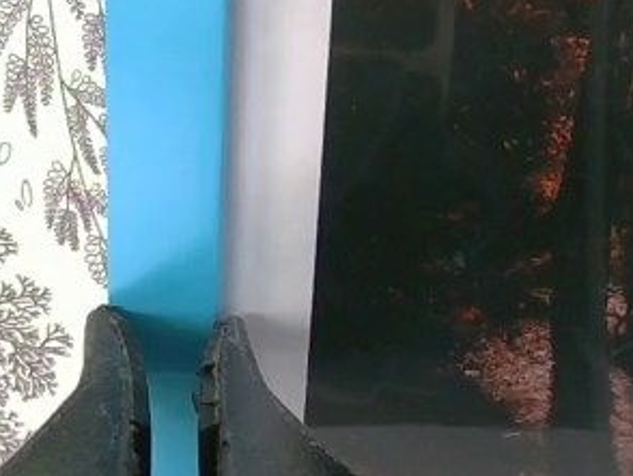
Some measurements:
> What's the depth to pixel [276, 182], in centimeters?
17.3
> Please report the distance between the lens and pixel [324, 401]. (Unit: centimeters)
18.8
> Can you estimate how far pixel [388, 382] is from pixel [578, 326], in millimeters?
40
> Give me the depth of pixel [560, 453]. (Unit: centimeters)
18.8
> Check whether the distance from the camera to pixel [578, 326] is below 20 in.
yes
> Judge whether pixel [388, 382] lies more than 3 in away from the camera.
yes
